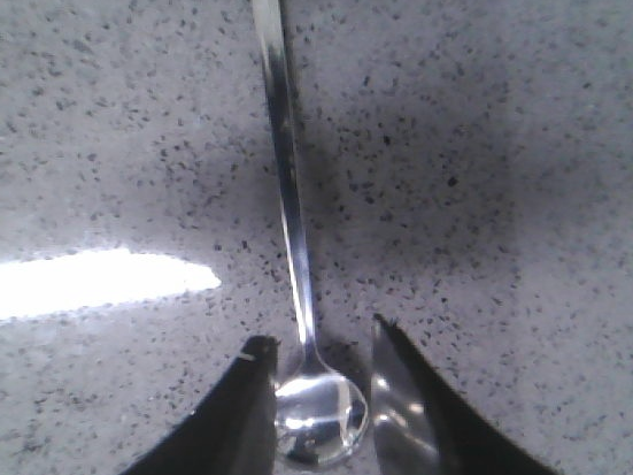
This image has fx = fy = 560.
- the surface at (293, 388) distance from viewpoint: 0.20m
- the surface at (176, 469) compared to the surface at (580, 122), nearer: The surface at (176, 469)
- the surface at (512, 89) depth (from camera): 0.19m
- the surface at (435, 337) z distance from camera: 0.20m
- the surface at (423, 41) depth value: 0.18m
- camera-to-surface at (215, 159) distance: 0.18m
- the surface at (435, 337) distance from the surface at (512, 89): 0.09m
